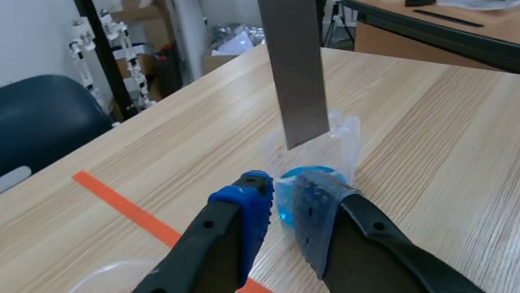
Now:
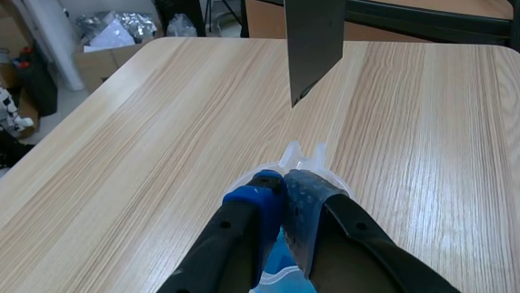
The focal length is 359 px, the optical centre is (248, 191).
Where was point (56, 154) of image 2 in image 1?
[171, 109]
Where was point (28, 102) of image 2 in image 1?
[157, 89]
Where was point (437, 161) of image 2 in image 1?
[468, 162]
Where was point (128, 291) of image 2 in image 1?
[194, 198]
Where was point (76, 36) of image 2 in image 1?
[208, 41]
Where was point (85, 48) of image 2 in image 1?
[213, 52]
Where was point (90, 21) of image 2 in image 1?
[223, 30]
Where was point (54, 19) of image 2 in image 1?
[194, 25]
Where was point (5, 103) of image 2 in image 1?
[141, 86]
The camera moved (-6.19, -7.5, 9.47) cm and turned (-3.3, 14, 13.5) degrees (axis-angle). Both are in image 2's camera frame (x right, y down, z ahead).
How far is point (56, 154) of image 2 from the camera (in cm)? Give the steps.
In image 1: (171, 109)
Lens distortion: small
Without the rotation = (171, 109) rotated by (3.3, -14, -13.5) degrees = (49, 112)
Disparity in y = 112 - 154 = -42 px
Pixels from centre = 112 - 191 = -79 px
Depth = (focal length * move down - pixels from centre * move ahead) / disparity = (359 * (-7.5) - (-79) * 9.47) / (-42) = (-2692.5 - (-748.13)) / (-42) = -1944.37 / (-42) = 46.3 cm
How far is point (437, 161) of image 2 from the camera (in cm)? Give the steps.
In image 1: (468, 162)
Lens distortion: small
Without the rotation = (468, 162) rotated by (3.3, -14, -13.5) degrees = (350, 109)
Disparity in x = 350 - 437 = -87 px
Pixels from centre = 350 - 248 = 102 px
Depth = (focal length * move right - pixels from centre * move ahead) / disparity = (359 * (-6.19) - 102 * 9.47) / (-87) = (-2222.21 - 965.94) / (-87) = -3188.15 / (-87) = 36.6 cm
